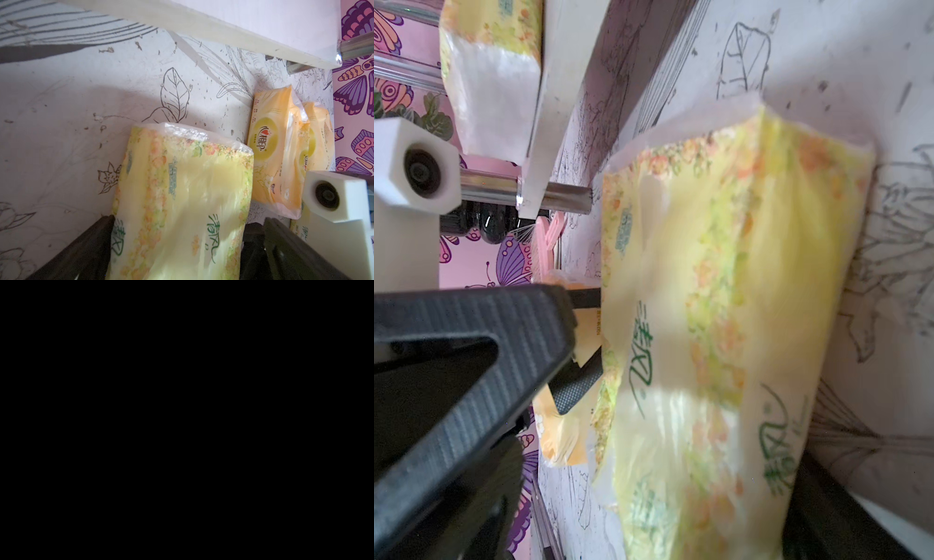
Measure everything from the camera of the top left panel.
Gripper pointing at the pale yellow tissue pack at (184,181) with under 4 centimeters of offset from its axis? Yes
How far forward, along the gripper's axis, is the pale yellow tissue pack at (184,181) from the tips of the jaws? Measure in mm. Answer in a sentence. The remaining forward travel before the fingers are even with the pale yellow tissue pack at (184,181) is 6 millimeters.
